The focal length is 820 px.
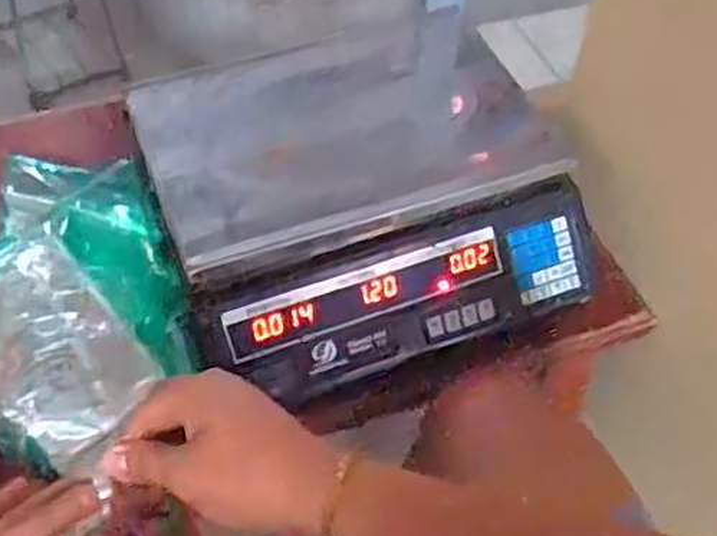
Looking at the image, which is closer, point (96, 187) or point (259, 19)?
point (96, 187)

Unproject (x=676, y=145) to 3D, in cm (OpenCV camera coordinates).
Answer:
(24.2, -9.3, 63.5)

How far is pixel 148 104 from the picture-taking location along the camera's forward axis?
2.370ft

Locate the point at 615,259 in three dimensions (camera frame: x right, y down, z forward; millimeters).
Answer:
(228, -8, 735)

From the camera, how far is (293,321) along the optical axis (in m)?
0.651

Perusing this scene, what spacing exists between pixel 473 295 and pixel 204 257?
22.6 centimetres

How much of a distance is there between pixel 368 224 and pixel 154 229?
0.601ft

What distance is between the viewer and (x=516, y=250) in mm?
701

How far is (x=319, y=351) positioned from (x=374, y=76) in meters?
0.276

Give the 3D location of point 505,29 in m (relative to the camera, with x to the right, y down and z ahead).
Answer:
(0.150, -0.244, 0.852)

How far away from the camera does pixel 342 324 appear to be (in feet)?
2.177

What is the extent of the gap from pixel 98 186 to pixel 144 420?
14.25 inches

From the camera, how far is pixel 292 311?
0.651 metres

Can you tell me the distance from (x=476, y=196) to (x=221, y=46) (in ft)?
1.845

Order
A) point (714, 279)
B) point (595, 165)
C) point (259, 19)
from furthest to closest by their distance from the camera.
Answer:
point (259, 19)
point (595, 165)
point (714, 279)

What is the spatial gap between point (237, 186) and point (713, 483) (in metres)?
0.481

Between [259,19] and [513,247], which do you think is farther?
[259,19]

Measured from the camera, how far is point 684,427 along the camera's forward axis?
73.0 centimetres

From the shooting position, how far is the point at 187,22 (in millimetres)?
1104

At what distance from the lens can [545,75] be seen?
82.9 cm

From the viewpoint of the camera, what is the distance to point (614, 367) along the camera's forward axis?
0.778m

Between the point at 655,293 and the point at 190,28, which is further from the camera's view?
the point at 190,28

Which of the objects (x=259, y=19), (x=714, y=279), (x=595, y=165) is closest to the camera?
(x=714, y=279)
